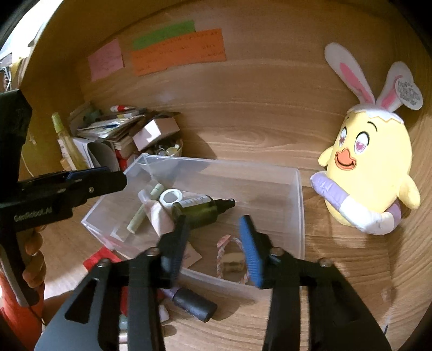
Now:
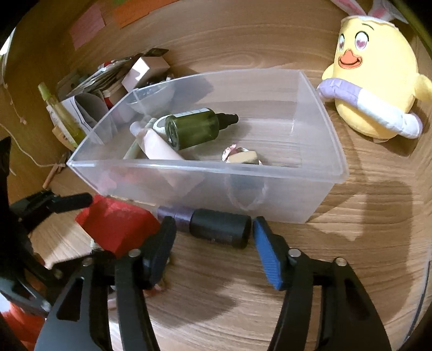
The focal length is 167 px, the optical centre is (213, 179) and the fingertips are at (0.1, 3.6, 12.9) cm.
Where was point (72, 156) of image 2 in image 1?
[86, 217]
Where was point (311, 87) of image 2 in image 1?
[299, 191]
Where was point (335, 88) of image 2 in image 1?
[324, 190]
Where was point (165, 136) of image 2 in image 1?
[170, 213]
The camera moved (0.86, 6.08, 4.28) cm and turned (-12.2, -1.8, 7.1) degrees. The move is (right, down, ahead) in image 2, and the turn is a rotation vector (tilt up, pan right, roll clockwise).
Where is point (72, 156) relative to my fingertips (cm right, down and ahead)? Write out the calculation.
In image 1: (86, 217)
Lens distortion: too large to triangulate
Depth ≈ 14.7 cm
Right of the camera ≈ -17.1 cm
Down from the camera ≈ -2.7 cm
From the fingertips = (right, down, depth) − fingertips = (-17.1, -2.7, 14.7) − (0.1, 3.6, 12.9) = (-17.2, -6.3, 1.8) cm
Between the fingers? no
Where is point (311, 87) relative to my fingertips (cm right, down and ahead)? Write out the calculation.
In image 1: (299, 191)
Lens distortion: too large to triangulate
Depth ≈ 12.0 cm
Right of the camera ≈ 9.3 cm
Down from the camera ≈ -8.6 cm
From the fingertips = (right, down, depth) − fingertips = (9.3, -8.6, 12.0) − (0.1, 3.6, 12.9) = (9.2, -12.2, -0.9) cm
Between the fingers? no
